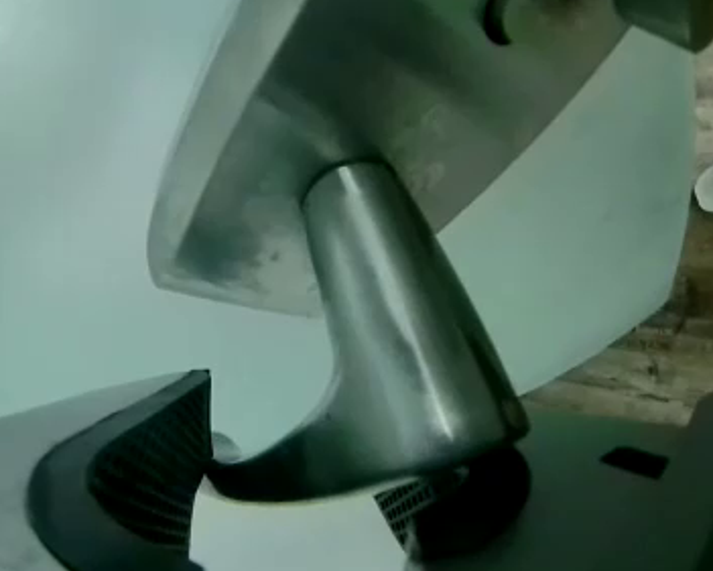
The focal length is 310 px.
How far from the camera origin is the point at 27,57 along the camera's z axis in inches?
9.46

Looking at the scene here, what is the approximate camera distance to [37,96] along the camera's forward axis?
0.277 m

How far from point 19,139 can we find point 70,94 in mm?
126

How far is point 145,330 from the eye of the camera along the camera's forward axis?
51.5cm

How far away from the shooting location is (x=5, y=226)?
31.9 centimetres

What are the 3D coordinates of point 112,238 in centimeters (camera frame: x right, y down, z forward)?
(-42.9, -6.8, 43.2)

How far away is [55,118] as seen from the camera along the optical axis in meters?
0.309

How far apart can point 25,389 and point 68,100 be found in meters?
0.584

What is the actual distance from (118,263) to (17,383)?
351 millimetres

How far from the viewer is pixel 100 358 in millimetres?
488

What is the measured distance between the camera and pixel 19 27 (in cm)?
20.8

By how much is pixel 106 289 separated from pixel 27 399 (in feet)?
1.024

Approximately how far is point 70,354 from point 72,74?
1.800 feet

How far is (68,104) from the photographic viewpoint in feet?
1.029

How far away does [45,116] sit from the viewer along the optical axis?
0.977 feet

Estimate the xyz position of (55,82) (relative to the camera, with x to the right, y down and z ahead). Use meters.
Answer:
(-0.504, -0.335, 0.287)

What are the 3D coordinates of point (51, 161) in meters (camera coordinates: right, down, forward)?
(-0.513, -0.194, 0.330)
